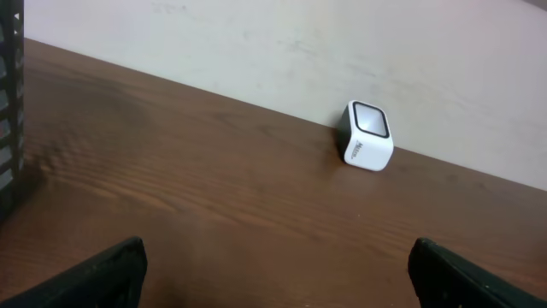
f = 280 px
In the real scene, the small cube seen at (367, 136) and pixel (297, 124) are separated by 160 millimetres, point to point.
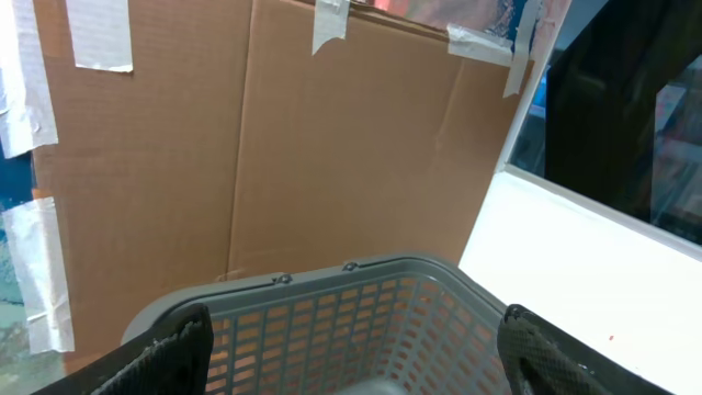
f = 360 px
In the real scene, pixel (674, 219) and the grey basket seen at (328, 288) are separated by 600 millimetres, point to point.
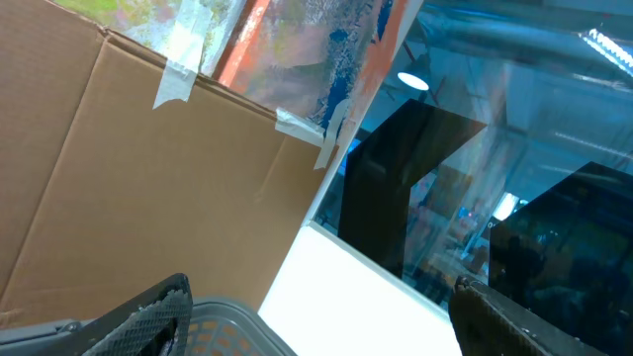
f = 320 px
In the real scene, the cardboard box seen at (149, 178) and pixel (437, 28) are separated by 764 millimetres, point to point.
